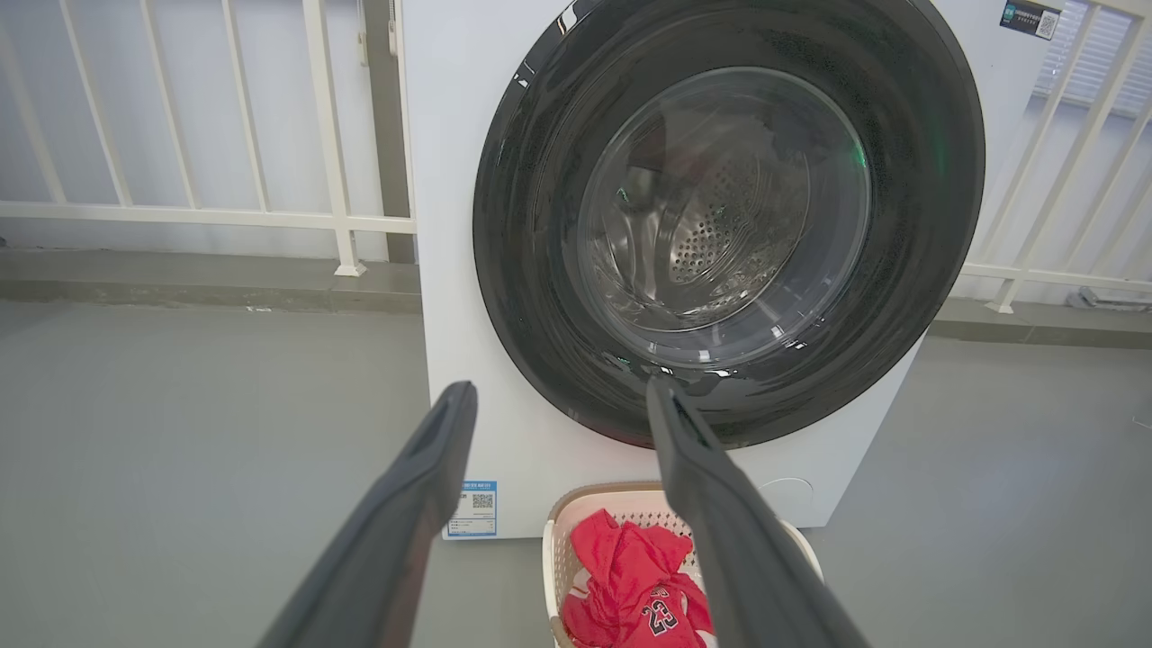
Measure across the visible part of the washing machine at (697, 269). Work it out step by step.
Real size ~ 51.0 cm
Edges: (420, 269), (958, 269)
Size in pixels = 958 - 420 = 538 px
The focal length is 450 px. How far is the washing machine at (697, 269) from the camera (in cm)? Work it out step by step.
Depth = focal length * real size / size in pixels = 450 * 51.0 / 538 = 42.7 cm
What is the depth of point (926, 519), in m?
0.707
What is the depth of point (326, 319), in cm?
112.4
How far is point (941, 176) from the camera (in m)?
0.380
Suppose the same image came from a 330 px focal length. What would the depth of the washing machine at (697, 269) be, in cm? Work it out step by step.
Depth = focal length * real size / size in pixels = 330 * 51.0 / 538 = 31.3 cm
